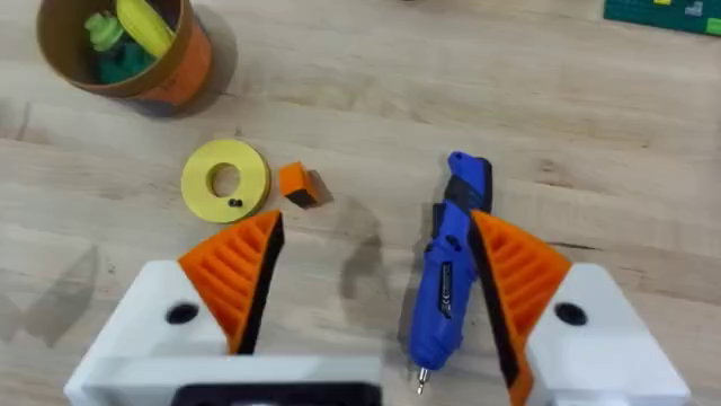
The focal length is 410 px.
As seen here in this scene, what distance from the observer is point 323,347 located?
41.0 cm

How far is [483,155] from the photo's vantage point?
43.3 cm

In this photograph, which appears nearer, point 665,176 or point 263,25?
point 665,176

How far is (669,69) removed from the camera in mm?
438

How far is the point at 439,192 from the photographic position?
0.43 metres

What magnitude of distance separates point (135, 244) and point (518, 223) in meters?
0.40

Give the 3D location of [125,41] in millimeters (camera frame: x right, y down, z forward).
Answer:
(-242, -157, 415)

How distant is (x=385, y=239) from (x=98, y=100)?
0.36 metres

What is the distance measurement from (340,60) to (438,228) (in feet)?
0.71

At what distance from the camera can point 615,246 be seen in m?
0.41

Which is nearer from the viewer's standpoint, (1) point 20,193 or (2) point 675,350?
(2) point 675,350

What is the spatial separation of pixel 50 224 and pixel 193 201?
0.544 feet

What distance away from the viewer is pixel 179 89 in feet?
1.34

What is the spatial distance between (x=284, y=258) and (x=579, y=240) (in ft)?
0.98

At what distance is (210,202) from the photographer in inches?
16.66

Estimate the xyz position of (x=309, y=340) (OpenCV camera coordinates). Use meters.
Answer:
(-0.056, 0.143, 0.412)

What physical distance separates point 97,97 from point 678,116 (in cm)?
63.1

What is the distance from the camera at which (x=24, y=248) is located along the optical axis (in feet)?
1.45

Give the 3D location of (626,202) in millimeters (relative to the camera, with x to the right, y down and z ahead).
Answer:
(265, 6, 418)

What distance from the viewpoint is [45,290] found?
43.3 centimetres
